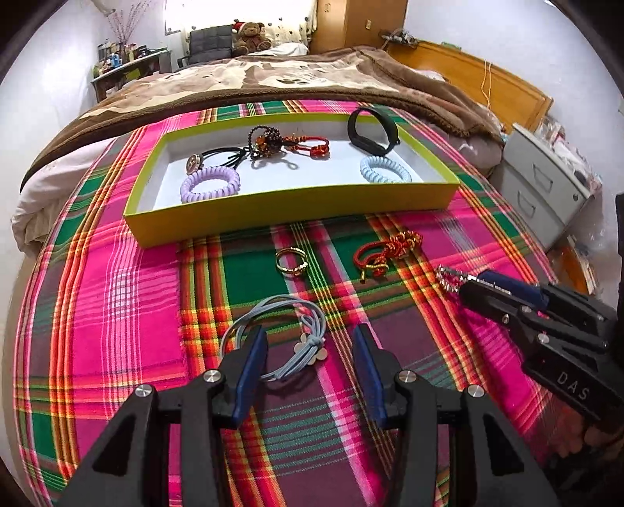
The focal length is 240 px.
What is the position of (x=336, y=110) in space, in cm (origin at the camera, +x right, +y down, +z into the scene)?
(4.8, -26.6, 33.7)

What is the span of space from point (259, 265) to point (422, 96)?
1041 millimetres

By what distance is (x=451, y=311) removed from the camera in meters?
0.14

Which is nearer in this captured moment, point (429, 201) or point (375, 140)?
point (429, 201)

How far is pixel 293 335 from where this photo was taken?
0.13 meters

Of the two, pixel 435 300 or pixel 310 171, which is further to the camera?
pixel 310 171

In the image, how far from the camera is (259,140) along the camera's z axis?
0.20 m

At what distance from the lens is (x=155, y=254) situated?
148 millimetres

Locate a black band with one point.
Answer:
(373, 133)

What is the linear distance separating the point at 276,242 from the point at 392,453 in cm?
14.9

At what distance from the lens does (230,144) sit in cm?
23.6

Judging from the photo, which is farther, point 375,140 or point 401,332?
point 375,140

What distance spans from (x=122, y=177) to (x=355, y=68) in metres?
1.51

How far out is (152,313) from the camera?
0.406 feet

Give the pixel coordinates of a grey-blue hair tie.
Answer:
(289, 335)

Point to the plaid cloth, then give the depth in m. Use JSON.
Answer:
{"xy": [117, 293], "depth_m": 0.126}

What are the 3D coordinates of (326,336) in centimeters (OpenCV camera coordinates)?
(1.0, 3.7, 12.9)

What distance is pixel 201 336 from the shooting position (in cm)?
12.1

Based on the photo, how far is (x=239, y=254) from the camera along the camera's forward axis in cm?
15.5

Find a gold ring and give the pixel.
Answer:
(291,262)

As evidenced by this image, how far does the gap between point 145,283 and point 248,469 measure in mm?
129

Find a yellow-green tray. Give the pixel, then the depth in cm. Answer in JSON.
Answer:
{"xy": [289, 213], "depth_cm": 16.4}

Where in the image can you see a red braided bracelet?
[386, 250]
